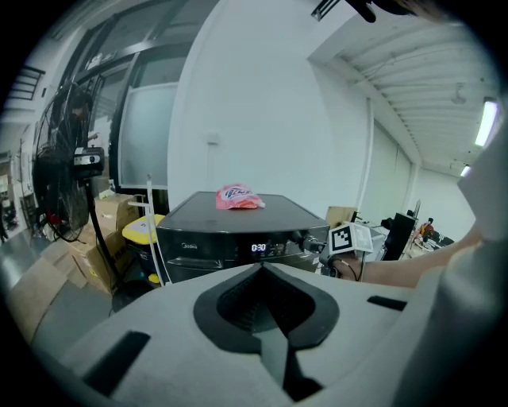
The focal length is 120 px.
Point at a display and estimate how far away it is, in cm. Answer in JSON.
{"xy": [256, 248], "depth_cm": 33.6}
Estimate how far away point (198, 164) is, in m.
0.89
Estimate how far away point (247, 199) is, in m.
0.53
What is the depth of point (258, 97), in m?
0.82
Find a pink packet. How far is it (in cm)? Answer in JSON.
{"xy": [233, 197], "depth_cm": 52.8}
